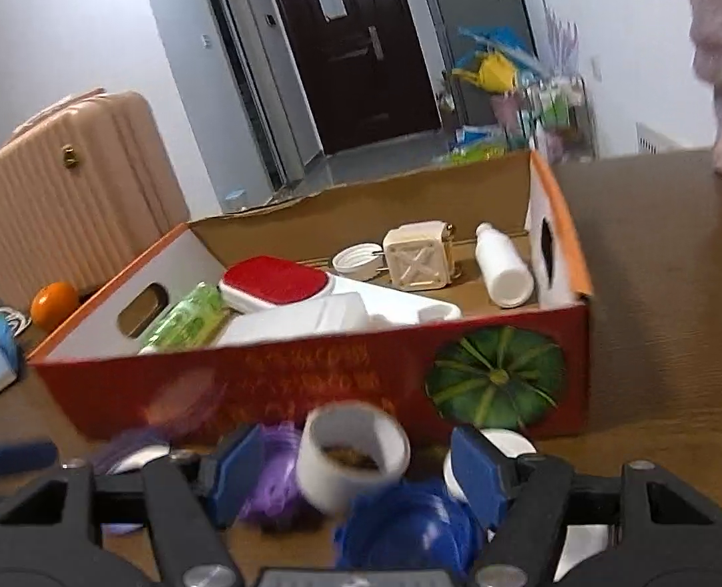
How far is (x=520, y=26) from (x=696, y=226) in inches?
104.73

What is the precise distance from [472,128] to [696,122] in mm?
1963

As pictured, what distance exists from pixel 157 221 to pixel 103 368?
1.164 ft

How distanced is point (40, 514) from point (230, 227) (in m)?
0.40

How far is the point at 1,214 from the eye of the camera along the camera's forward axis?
0.52 meters

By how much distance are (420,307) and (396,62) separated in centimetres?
449.6

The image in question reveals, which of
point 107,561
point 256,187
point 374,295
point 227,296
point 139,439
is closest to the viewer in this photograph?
point 107,561

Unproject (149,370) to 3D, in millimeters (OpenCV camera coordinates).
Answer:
(-108, 38, 235)

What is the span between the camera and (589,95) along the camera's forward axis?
166.0cm

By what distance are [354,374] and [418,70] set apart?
4.58m

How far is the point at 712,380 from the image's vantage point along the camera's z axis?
19.6 centimetres

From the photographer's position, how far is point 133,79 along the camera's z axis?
8.070 feet

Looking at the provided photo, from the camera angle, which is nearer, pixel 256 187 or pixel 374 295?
pixel 374 295

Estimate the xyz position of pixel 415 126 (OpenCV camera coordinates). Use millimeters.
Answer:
(515, -1587, 4518)

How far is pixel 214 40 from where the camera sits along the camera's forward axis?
298.9cm

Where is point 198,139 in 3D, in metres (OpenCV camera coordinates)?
(-0.936, -0.894, 2.674)

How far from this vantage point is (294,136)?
4.13 meters

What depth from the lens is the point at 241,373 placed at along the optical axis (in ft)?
0.72

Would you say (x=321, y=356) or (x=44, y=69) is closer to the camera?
(x=321, y=356)

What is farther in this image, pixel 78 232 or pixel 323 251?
pixel 78 232

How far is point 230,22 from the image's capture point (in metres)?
3.37

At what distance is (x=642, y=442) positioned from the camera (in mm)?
183

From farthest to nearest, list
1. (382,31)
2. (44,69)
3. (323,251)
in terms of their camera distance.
(382,31)
(44,69)
(323,251)
